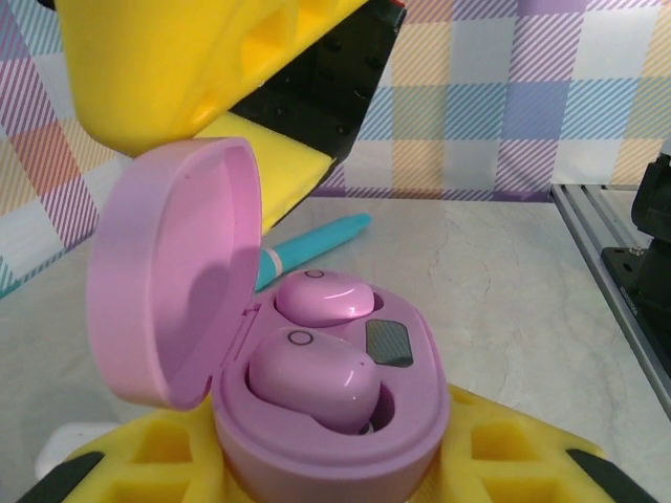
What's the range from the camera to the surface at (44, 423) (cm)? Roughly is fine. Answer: 35 cm.
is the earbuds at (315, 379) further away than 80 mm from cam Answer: Nope.
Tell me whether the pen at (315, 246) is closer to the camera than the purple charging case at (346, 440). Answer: Nope.
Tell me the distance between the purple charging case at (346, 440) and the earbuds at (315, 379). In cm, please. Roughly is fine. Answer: 1 cm.
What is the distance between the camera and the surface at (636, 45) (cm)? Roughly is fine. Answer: 56 cm.
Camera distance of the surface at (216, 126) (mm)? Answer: 155 mm.
